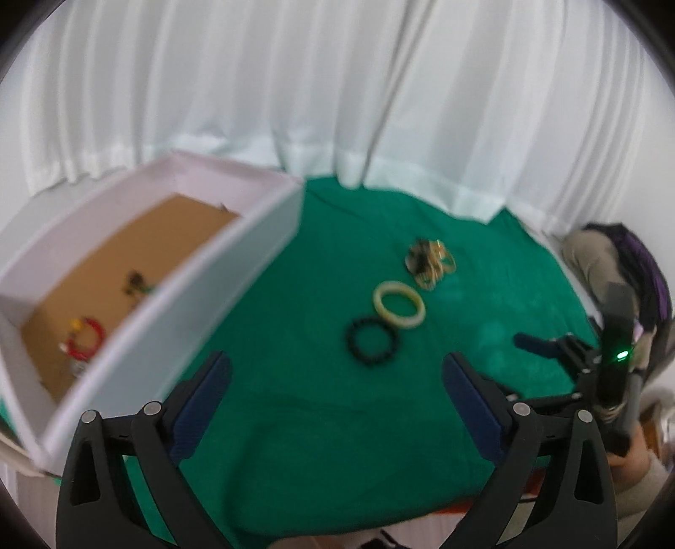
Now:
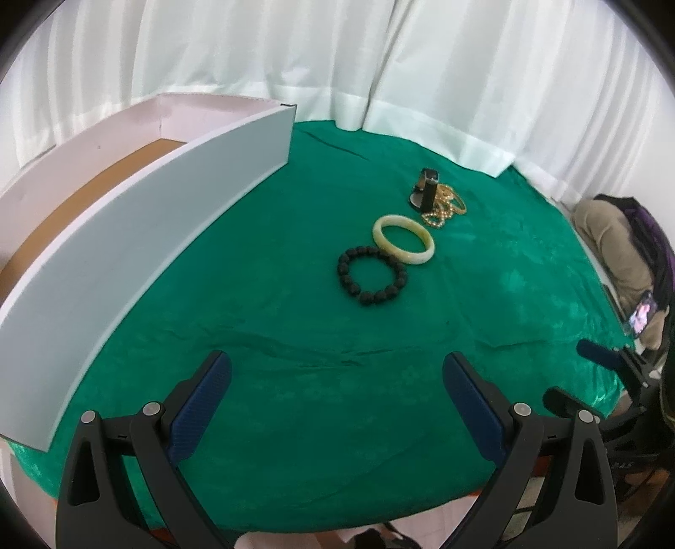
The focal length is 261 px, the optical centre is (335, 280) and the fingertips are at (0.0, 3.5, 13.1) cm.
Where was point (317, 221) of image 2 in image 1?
[327, 292]
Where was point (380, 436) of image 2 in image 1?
[382, 463]
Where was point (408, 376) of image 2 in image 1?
[402, 420]
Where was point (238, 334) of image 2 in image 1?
[274, 395]
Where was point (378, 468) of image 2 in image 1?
[381, 485]
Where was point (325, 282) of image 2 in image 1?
[335, 348]
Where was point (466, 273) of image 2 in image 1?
[453, 330]
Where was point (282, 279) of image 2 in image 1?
[302, 347]
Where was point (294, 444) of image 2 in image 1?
[320, 470]
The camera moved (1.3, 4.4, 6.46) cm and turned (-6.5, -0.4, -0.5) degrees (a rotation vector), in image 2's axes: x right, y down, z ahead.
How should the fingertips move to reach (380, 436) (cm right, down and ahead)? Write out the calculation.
Match in image 1: (382, 463)
Lens distortion: too large to triangulate
Depth ≈ 15.5 cm
Right of the camera ≈ 3.2 cm
Down from the camera ≈ 10.9 cm
Offset = (right, down, depth) − fingertips = (3.2, 10.9, 15.5) − (0.0, 3.5, 13.1) = (3.2, 7.4, 2.4) cm
Between the fingers? no
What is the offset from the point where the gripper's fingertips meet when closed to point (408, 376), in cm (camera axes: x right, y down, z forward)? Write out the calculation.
Match in image 1: (402, 420)
Lens distortion: too large to triangulate
Depth ≈ 18.9 cm
Right of the camera ≈ 5.7 cm
Down from the camera ≈ 7.5 cm
Offset = (right, down, depth) − fingertips = (5.7, 7.5, 18.9) − (0.0, 3.5, 13.1) = (5.7, 4.0, 5.8) cm
Between the fingers? no
